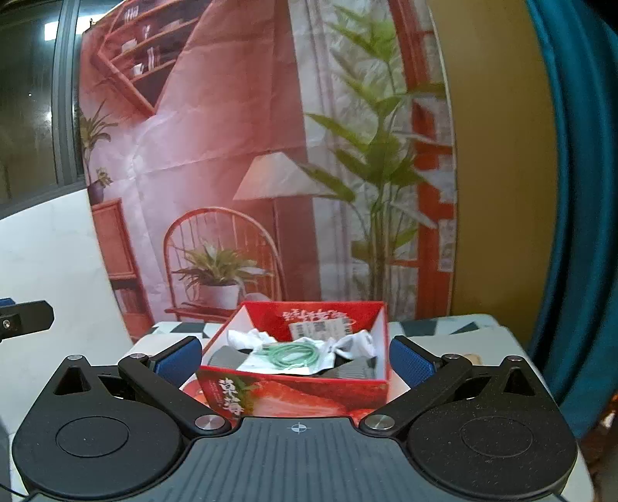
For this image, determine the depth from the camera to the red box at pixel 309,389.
37.6 cm

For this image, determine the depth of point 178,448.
4.6 cm

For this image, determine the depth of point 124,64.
65.7 cm

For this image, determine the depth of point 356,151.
67.7 cm

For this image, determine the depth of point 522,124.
45.1 cm

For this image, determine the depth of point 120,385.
7.5 cm

